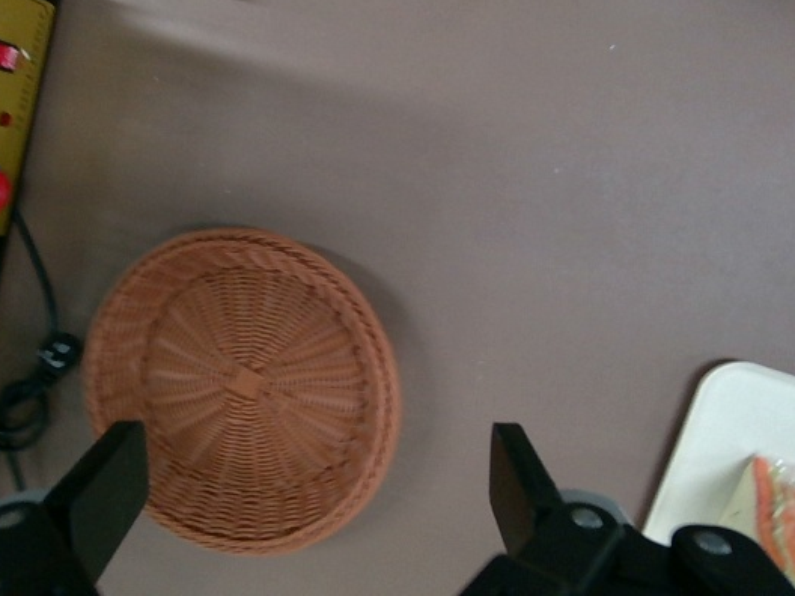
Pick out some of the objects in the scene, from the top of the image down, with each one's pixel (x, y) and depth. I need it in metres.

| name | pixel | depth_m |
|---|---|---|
| black power plug | [57, 354] | 0.565 |
| round wicker basket | [262, 383] | 0.545 |

